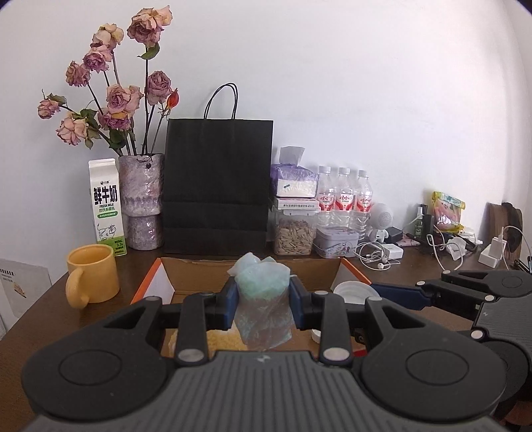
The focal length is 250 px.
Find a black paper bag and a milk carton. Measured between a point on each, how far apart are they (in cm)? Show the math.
Black paper bag: pixel (216, 186), depth ≈ 56.5 cm
Milk carton: pixel (106, 206), depth ≈ 48.7 cm
Gap in the image plane ≈ 25.4 cm
Depth gap = 56.5 - 48.7 = 7.8 cm
Distance = sqrt(gap in the image plane^2 + depth gap^2) = sqrt(25.4^2 + 7.8^2) = 26.6 cm
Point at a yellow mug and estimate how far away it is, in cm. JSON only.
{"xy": [91, 276], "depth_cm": 32.6}
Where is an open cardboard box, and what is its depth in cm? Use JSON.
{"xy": [207, 273], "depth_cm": 40.7}
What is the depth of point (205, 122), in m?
0.535
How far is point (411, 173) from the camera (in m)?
0.731
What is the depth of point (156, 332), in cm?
7.7
